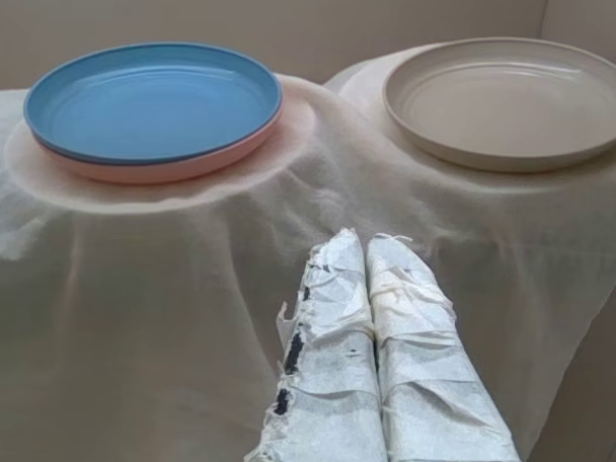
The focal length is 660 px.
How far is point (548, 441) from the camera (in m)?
0.61
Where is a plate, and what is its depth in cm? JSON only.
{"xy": [148, 102], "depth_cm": 52.2}
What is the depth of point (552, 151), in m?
0.48
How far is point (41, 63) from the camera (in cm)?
67.5
